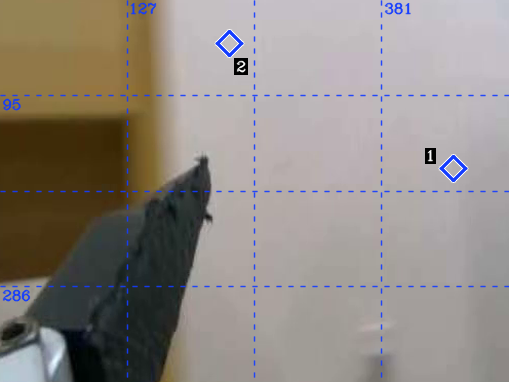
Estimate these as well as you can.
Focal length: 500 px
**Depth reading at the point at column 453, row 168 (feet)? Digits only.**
4.3

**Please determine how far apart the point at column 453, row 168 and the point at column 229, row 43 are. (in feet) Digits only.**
2.1

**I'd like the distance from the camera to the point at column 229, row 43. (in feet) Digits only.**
3.8

